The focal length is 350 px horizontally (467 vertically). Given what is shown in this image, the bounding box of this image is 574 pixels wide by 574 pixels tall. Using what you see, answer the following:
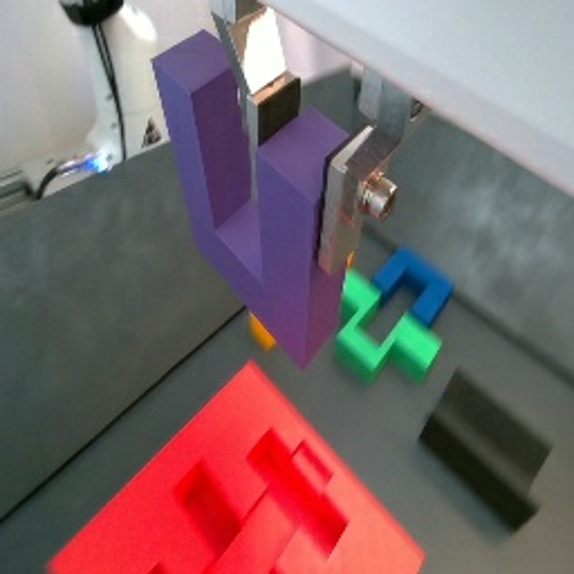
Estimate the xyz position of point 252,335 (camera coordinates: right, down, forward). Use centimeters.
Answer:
(-4.1, 5.0, 51.3)

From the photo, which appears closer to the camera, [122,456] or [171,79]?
[171,79]

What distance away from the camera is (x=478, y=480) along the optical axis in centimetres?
39.4

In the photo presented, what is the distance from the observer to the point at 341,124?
27.23 inches

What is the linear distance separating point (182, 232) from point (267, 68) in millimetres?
375

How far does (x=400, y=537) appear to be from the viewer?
32.2cm

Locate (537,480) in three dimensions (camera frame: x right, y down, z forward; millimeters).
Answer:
(311, 174, 421)

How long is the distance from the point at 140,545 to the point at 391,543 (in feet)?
0.73

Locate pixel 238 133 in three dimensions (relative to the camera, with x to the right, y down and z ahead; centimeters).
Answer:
(-2.1, -6.1, 18.2)

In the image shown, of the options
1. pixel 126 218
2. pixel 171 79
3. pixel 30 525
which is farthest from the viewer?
pixel 126 218

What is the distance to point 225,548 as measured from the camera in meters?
0.35

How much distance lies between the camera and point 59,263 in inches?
15.36

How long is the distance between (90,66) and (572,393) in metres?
0.80

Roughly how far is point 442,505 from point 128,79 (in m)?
0.61

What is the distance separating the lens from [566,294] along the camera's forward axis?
523 mm

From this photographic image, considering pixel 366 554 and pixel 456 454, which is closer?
pixel 366 554

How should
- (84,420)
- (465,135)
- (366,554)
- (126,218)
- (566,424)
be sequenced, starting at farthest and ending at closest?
(465,135)
(566,424)
(126,218)
(84,420)
(366,554)

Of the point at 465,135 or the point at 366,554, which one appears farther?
the point at 465,135

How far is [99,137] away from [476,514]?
691mm

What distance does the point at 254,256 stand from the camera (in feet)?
0.65

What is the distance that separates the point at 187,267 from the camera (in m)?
0.48

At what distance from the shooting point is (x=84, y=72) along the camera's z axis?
79.1 centimetres

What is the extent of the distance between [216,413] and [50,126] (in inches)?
27.94
